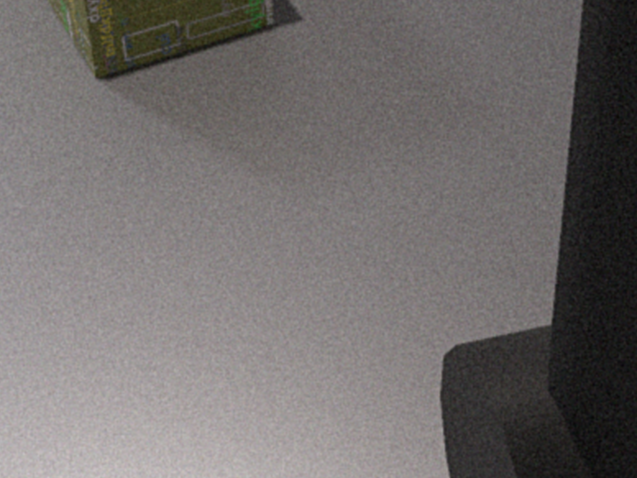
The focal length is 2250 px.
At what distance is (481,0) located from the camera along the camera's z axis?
898 millimetres

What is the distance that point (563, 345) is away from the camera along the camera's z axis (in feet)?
1.63

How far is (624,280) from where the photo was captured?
0.46 metres

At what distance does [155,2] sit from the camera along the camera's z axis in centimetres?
86.3

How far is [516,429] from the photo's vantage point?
511mm

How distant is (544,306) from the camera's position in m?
0.77

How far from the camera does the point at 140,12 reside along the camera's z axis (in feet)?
2.83

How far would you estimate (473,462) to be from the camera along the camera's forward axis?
552 millimetres
